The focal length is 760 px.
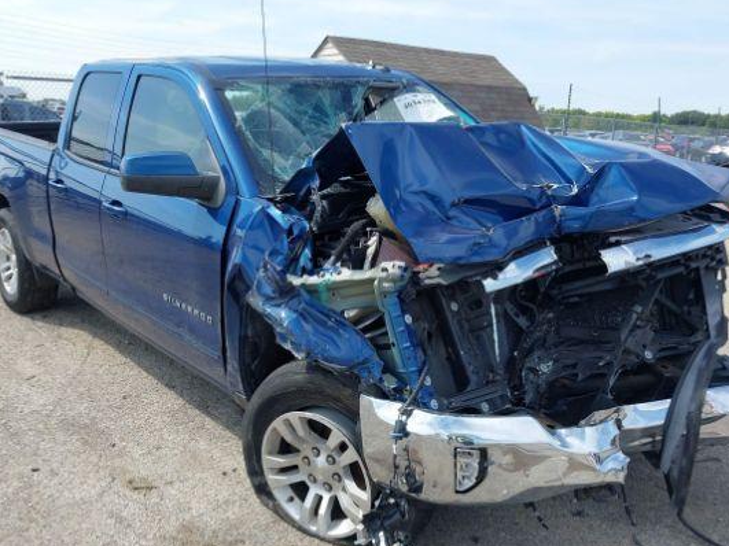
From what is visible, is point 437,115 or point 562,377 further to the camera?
point 437,115

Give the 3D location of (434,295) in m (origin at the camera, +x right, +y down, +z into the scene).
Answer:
(0.27, 0.09, 2.96)

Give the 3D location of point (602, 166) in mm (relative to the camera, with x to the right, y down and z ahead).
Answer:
(968, -433, 3120)

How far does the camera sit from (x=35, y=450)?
3.89 metres

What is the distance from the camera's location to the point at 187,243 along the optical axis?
3.52 m

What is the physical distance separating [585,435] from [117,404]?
9.49 feet

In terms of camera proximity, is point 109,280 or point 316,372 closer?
point 316,372

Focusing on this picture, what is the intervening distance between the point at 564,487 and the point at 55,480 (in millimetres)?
2405

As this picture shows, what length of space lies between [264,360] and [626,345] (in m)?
1.57

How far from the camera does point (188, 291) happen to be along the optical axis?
11.8 ft

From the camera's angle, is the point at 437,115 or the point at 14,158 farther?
the point at 14,158

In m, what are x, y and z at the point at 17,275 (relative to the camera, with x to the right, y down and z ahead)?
(-2.68, 0.02, 5.88)

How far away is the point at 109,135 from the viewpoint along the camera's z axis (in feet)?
14.4

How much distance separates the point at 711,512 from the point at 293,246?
88.6 inches

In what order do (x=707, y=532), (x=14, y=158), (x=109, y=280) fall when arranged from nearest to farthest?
(x=707, y=532), (x=109, y=280), (x=14, y=158)

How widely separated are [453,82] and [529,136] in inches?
784

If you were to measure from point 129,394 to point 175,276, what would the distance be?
1273mm

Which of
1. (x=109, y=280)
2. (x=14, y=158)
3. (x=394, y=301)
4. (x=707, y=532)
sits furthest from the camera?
(x=14, y=158)

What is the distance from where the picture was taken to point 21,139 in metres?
5.51

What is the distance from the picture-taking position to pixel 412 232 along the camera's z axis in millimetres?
2713

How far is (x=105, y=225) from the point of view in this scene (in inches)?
166

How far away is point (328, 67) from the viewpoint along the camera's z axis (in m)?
4.37

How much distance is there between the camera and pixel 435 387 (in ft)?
9.47
